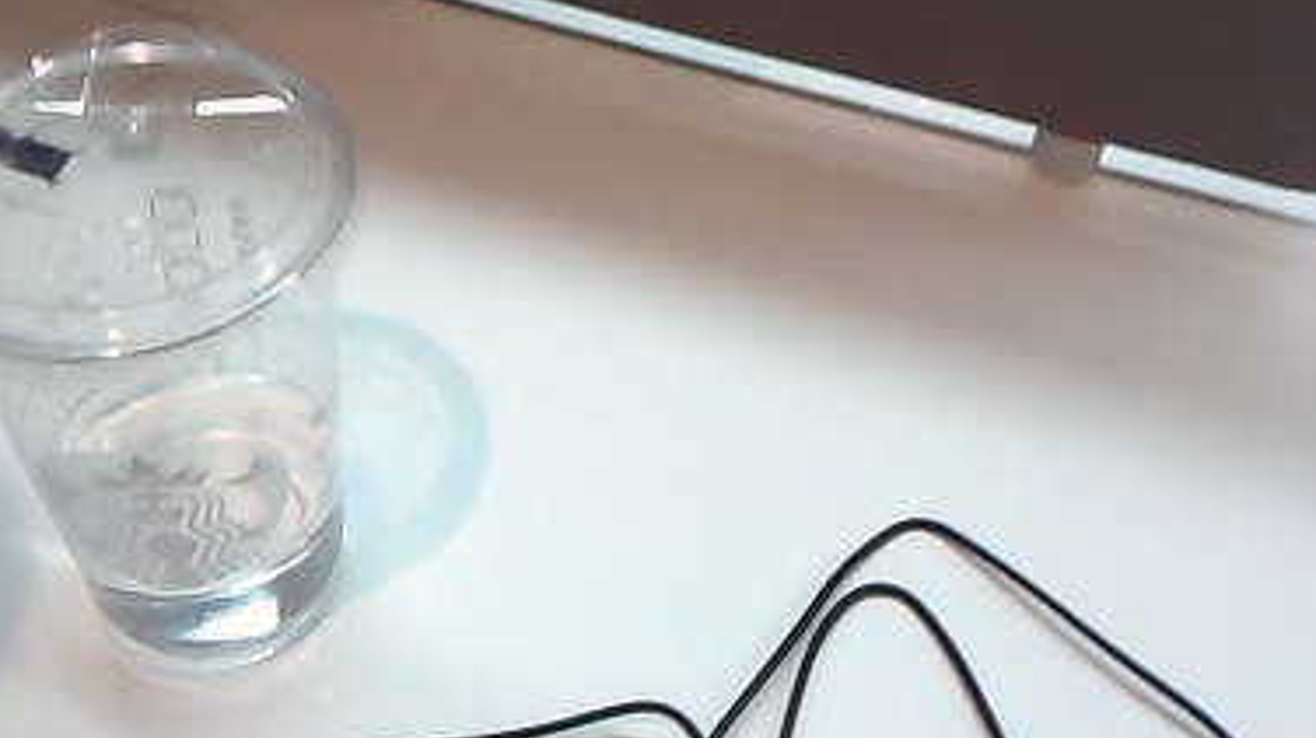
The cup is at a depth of 32.5 centimetres.
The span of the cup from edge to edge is 8.3 centimetres.
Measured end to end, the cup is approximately 14.5 centimetres.
